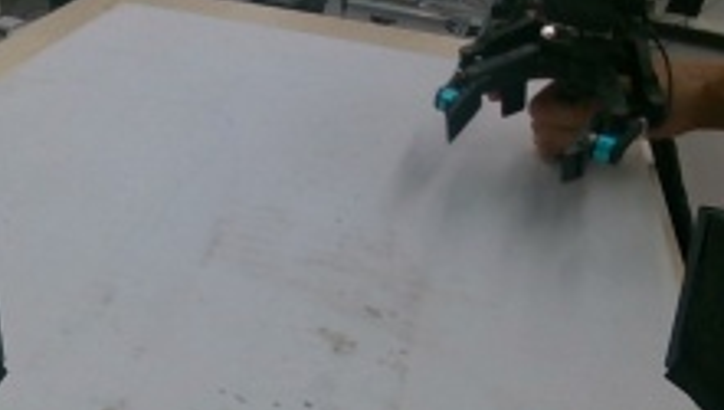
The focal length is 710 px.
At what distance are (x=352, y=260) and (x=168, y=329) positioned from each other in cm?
11.7

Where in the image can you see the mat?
[519,132]

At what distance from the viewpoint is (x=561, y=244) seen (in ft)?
1.502

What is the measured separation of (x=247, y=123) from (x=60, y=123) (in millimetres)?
137

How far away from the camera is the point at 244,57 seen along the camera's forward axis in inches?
25.17

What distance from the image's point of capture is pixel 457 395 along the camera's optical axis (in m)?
0.337

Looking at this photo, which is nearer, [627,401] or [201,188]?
[627,401]

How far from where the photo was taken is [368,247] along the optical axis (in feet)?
1.392

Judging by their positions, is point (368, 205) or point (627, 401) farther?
point (368, 205)

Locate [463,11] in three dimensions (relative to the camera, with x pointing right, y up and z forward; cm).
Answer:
(36.2, 71.2, 271.0)

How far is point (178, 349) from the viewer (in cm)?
33.1

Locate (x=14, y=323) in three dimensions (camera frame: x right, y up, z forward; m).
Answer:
(-0.169, -0.057, 0.326)

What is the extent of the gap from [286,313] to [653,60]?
27.6 centimetres

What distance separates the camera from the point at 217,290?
37.1 cm

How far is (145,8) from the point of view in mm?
716

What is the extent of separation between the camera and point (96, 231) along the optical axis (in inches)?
15.58

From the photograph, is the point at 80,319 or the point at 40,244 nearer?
the point at 80,319

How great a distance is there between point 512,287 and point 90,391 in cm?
23.6
